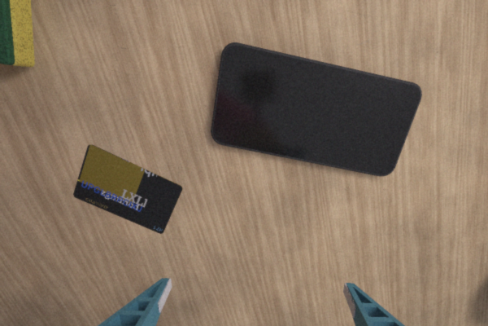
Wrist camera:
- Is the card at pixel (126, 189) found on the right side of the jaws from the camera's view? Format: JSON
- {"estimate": false}
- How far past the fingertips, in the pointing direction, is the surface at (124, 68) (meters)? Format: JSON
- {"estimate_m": 0.129}
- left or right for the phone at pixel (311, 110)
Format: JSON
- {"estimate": "right"}
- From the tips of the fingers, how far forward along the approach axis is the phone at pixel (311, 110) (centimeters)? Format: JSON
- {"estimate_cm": 12.2}
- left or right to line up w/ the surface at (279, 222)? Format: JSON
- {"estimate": "right"}
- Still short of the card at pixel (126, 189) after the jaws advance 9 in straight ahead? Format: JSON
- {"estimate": false}
